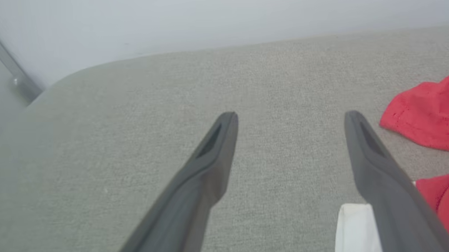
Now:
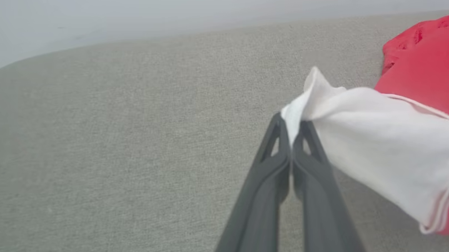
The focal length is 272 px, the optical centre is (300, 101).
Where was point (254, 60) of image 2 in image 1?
[302, 65]
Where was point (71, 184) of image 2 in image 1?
[128, 167]
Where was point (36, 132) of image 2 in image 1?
[100, 122]
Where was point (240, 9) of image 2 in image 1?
[286, 27]
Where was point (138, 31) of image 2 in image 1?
[192, 48]
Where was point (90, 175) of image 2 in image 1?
[145, 161]
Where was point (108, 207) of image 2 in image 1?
[160, 191]
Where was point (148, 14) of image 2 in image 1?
[203, 31]
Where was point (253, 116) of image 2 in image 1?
[302, 113]
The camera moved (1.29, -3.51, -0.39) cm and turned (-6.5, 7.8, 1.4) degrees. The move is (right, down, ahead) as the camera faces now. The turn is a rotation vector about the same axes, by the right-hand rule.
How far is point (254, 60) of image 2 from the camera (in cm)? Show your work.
In image 1: (302, 65)
Lens distortion: small
Without the rotation = (302, 65) rotated by (6.5, -7.8, -1.4) degrees = (263, 33)
Parallax in y = 33 - 60 = -27 px
Pixels from centre = 33 - 101 = -68 px
Depth = (focal length · move down - pixels from centre · move ahead) / parallax = (272 · (-3.51) - (-68) · (-0.39)) / (-27) = (-954.72 - 26.52) / (-27) = -981.24 / (-27) = 36.3 cm
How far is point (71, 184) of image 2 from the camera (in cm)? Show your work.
In image 1: (128, 167)
Lens distortion: too large to triangulate
Estimated depth ≈ 23.9 cm
